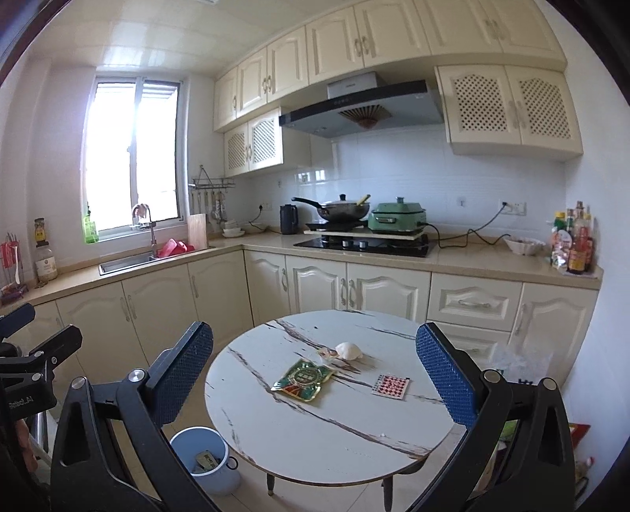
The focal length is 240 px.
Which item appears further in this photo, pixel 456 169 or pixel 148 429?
pixel 456 169

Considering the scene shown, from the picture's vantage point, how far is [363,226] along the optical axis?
1.365m

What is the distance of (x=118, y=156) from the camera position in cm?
134.7

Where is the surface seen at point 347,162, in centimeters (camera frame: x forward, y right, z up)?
(163.7, 24.6, 64.3)

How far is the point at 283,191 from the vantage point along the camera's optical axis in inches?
81.06

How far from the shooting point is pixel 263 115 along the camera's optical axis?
1628 mm

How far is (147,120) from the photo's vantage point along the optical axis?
4.898 feet

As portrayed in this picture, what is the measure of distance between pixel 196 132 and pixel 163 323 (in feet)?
5.220

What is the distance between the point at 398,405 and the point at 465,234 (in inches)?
47.86

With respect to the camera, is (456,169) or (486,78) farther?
(456,169)

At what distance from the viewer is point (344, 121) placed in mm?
1262

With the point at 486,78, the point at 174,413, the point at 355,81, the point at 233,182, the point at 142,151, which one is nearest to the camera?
the point at 174,413

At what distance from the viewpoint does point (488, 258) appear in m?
0.899

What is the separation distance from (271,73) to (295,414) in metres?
1.868

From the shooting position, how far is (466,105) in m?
0.806

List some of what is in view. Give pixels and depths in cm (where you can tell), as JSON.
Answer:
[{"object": "green snack wrapper", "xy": [304, 379], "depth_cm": 44.2}, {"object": "crumpled white wad", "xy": [349, 351], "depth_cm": 48.7}, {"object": "blue bin", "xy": [205, 459]}, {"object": "small red-patterned packet", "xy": [391, 386], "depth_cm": 40.1}, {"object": "round marble table", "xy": [315, 441], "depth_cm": 29.2}]

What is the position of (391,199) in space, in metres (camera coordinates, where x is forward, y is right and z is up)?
(1.496, 0.515, 0.352)

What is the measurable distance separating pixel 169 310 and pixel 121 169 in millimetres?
1205
